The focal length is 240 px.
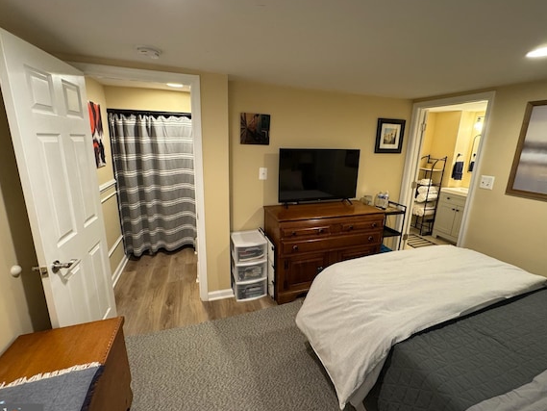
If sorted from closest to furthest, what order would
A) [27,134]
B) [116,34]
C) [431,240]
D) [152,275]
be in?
[27,134], [116,34], [152,275], [431,240]

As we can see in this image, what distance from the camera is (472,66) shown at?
1708mm

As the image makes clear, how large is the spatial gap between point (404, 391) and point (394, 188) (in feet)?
8.80

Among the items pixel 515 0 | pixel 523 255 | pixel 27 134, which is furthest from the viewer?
pixel 523 255

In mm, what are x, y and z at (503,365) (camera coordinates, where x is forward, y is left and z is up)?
(1083, -1009, -696)

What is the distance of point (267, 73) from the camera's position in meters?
2.06

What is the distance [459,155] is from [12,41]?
533 centimetres

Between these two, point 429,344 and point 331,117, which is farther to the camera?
point 331,117

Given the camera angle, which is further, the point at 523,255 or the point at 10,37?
the point at 523,255

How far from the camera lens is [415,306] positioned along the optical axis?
1348 millimetres

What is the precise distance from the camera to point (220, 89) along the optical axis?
210cm

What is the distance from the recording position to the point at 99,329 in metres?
1.34

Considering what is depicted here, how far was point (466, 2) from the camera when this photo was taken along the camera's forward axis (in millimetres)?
916

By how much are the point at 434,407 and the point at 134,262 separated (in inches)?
133

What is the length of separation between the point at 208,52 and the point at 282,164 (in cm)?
123

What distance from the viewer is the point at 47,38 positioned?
1.45m

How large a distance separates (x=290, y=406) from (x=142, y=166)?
298cm

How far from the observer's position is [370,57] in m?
1.58

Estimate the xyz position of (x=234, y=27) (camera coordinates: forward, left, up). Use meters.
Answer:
(1.21, 0.20, 0.91)

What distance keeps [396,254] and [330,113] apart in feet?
5.62

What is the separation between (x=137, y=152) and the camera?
3096mm

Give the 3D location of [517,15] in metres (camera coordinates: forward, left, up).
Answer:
(1.00, -1.05, 0.81)

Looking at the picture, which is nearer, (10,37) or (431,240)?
(10,37)
